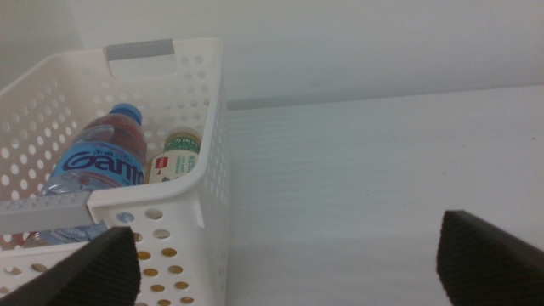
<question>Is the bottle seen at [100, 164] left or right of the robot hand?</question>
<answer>left</answer>
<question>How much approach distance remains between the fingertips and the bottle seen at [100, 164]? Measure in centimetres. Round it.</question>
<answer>about 18 centimetres</answer>
